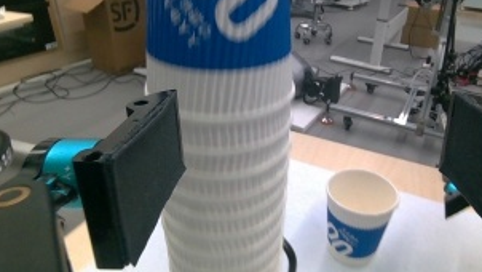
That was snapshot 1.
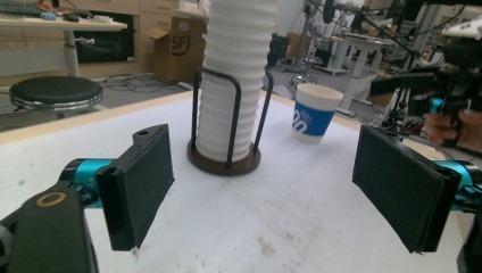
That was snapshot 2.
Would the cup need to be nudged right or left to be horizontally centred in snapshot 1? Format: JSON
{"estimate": "left"}
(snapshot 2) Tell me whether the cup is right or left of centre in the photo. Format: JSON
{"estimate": "right"}
